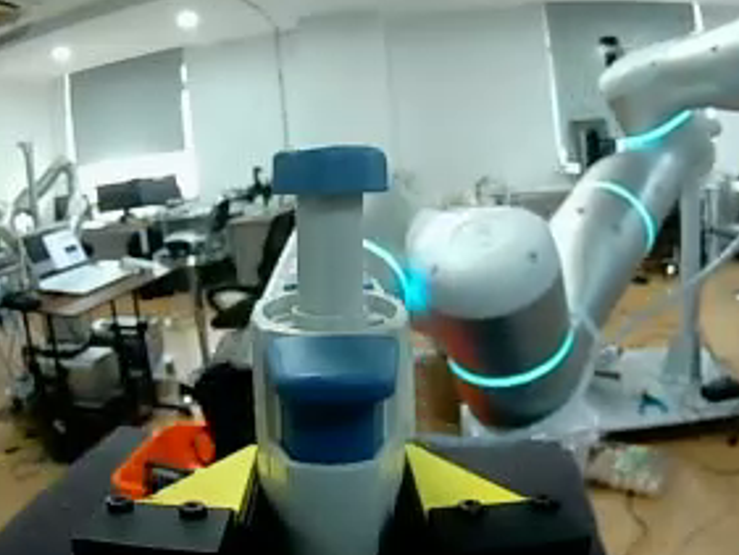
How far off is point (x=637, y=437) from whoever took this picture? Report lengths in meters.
I'd say 1.993m.
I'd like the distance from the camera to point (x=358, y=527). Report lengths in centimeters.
Maybe 12.0cm.
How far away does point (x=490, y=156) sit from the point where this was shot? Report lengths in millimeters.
Looks like 5140mm.
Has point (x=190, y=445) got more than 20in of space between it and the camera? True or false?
True.
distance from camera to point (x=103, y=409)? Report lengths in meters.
Around 2.412m.
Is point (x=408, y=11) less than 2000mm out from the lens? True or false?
False.
